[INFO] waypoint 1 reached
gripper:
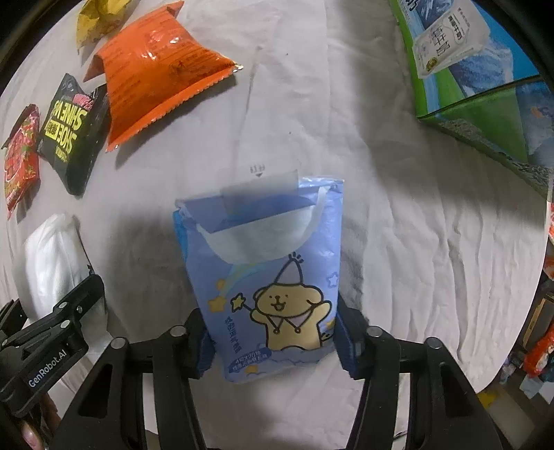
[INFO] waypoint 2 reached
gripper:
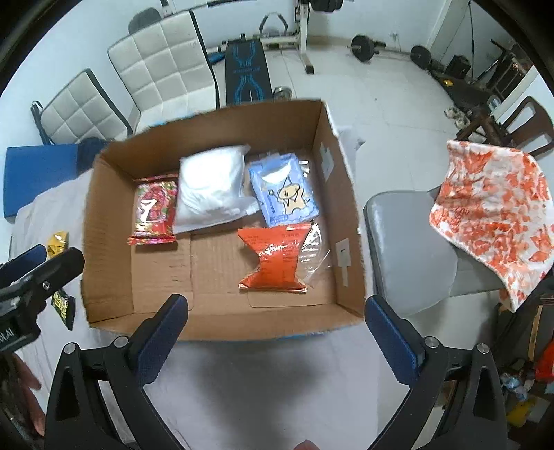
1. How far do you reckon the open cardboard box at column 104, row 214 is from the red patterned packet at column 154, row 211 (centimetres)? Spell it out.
Eight centimetres.
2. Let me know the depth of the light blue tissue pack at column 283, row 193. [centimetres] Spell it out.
Twenty-seven centimetres.
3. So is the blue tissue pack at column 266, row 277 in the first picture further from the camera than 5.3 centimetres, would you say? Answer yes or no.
Yes.
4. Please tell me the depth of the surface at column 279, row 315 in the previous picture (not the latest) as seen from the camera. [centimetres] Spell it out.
Eight centimetres.
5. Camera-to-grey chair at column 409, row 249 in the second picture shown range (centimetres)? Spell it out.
Fifty-six centimetres.
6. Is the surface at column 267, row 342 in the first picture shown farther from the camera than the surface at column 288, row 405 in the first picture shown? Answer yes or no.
No.
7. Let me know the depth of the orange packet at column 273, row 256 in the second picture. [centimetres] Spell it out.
Twenty-three centimetres.
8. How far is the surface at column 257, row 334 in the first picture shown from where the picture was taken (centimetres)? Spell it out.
Eight centimetres.
